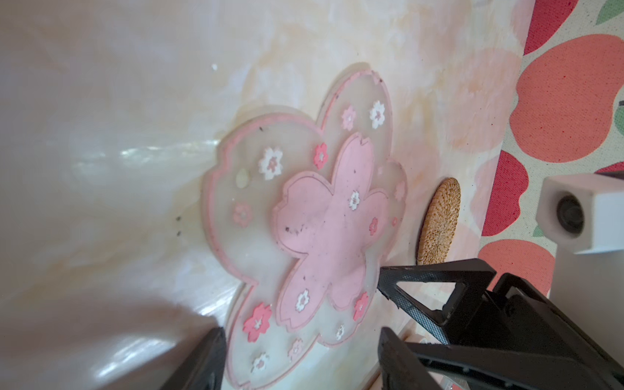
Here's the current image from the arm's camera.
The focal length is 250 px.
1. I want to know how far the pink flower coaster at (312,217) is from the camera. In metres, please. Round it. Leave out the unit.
0.12
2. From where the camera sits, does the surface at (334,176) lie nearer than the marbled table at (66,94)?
no
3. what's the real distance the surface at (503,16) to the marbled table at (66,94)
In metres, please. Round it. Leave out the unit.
0.39
